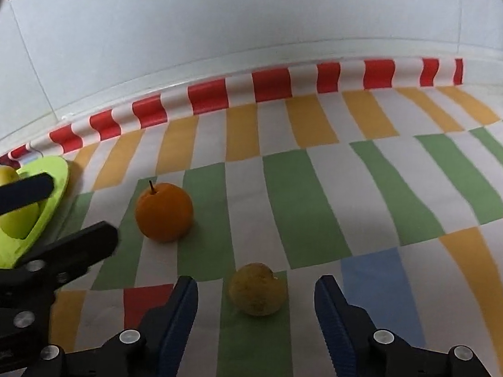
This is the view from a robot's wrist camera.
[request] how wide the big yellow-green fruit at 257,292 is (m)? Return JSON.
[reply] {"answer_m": 0.029}
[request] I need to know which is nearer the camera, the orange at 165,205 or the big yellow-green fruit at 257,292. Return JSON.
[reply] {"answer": "big yellow-green fruit"}
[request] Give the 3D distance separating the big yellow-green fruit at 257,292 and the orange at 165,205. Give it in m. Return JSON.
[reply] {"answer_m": 0.084}
